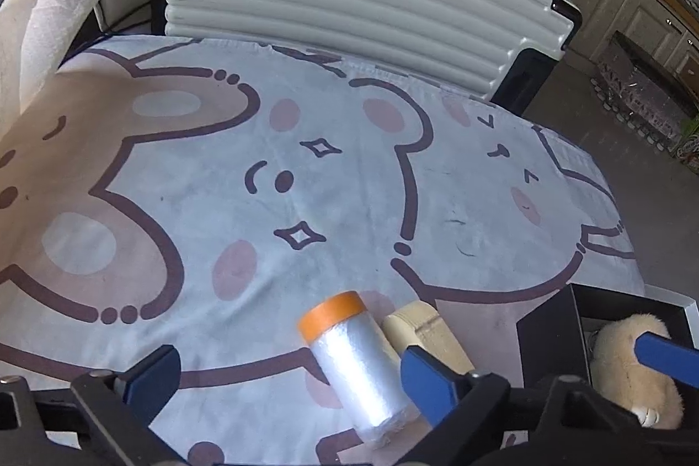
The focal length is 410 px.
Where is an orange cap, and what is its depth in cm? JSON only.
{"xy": [340, 308], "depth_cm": 24.2}
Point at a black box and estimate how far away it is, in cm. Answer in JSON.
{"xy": [557, 332], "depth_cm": 25.1}
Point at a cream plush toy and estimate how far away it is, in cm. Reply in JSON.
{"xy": [622, 380], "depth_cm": 23.0}
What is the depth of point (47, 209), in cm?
29.0
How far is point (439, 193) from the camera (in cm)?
36.6
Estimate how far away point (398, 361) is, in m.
0.236
